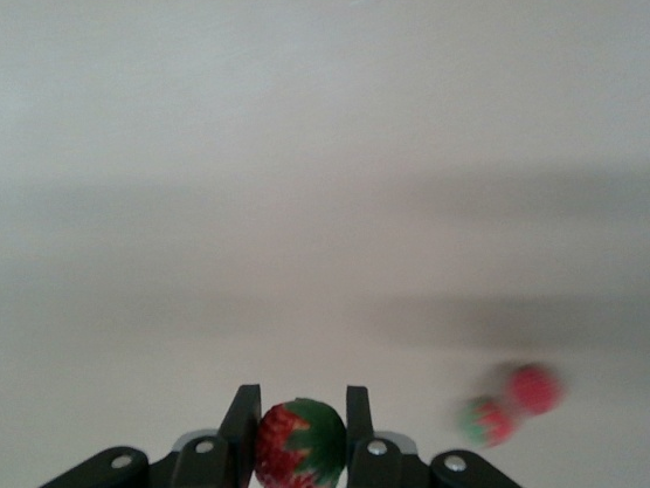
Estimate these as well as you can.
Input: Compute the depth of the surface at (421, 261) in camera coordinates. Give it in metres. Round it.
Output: The surface at (421, 261) is at a depth of 0.30 m.
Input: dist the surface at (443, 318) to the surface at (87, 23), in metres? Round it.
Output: The vector from the surface at (443, 318) to the surface at (87, 23) has a length of 0.31 m.
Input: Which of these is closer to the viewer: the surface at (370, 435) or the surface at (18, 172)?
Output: Depth-wise, of the surface at (370, 435) and the surface at (18, 172), the nearer is the surface at (370, 435).
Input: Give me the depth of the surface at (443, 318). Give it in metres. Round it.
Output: The distance from the camera to the surface at (443, 318) is 0.31 m.
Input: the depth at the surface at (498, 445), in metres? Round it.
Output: The estimated depth of the surface at (498, 445) from the camera is 0.33 m.
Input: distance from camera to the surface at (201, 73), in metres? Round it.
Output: By my estimate, the surface at (201, 73) is 0.30 m from the camera.
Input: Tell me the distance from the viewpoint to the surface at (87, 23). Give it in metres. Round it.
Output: The surface at (87, 23) appears at a camera distance of 0.31 m.
